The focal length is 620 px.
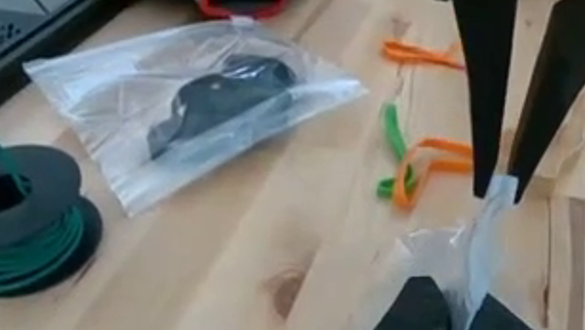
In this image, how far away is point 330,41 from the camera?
1.564 ft

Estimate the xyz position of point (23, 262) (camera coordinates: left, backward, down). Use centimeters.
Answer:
(11.9, -29.7, 4.4)

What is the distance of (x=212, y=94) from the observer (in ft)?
1.247

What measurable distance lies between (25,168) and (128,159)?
0.063 meters

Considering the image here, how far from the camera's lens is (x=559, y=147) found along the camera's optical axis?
36.4 cm

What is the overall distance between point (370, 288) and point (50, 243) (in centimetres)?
14.9

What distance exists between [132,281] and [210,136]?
0.098 meters

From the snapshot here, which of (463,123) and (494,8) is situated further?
(463,123)

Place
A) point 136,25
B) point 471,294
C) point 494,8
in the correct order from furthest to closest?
point 136,25, point 494,8, point 471,294

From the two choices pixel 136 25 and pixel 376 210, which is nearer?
pixel 376 210

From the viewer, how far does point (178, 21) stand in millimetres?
495

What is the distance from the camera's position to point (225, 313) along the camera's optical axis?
0.286m

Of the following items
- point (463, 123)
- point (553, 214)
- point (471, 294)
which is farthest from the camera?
point (463, 123)

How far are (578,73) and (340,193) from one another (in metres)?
0.177

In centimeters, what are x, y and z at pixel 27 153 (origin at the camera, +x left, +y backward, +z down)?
(12.6, -32.3, -0.5)

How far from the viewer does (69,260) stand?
1.026 ft

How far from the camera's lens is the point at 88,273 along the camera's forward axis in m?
0.310

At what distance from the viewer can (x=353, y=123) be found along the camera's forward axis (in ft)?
1.294

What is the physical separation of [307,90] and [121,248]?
0.478 ft

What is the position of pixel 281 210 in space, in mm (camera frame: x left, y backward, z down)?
(5, -336, 25)

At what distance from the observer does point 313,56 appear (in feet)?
1.383

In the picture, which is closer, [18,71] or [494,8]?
[494,8]

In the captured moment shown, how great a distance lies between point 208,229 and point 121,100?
0.120 m
